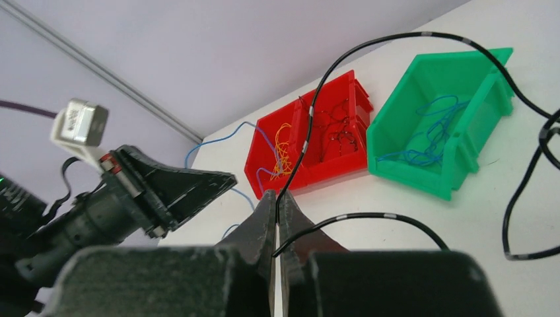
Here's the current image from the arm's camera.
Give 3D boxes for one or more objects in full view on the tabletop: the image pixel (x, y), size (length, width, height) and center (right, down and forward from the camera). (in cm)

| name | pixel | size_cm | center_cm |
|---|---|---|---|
| green plastic bin | [486, 96] | [17.5, 12.0, 8.0] | [20.7, -4.1, 37.3] |

